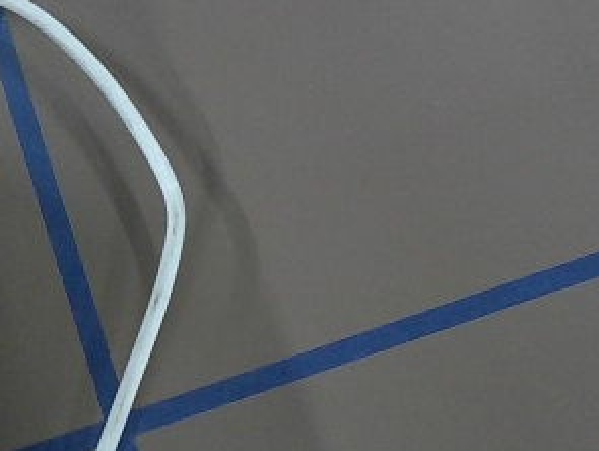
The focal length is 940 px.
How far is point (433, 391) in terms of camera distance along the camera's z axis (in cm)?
38.9

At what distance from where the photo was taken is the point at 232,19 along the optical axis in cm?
41.4

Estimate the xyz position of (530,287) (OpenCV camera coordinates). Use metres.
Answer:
(0.097, 0.026, 0.394)

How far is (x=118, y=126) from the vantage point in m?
0.409

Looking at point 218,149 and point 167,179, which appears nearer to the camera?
point 167,179

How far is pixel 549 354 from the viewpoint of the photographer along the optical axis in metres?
0.390

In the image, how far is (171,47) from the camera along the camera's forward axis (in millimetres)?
413

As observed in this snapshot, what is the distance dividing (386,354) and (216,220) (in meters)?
0.091

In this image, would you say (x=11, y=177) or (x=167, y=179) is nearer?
(x=167, y=179)

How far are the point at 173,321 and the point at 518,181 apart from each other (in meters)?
0.158

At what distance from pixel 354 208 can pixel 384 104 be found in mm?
47

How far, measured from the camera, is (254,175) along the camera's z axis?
1.326 ft

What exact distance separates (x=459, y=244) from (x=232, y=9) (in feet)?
0.469

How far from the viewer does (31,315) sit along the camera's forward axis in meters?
0.398

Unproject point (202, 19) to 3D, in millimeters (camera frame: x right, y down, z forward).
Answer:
(-43, -91, 415)

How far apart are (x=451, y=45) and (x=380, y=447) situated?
175 millimetres

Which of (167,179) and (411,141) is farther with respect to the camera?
(411,141)

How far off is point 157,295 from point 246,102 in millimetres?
94

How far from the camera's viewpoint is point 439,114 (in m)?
0.405

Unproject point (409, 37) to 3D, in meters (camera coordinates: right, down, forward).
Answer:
(0.048, -0.082, 0.411)

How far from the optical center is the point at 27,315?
39.8 cm
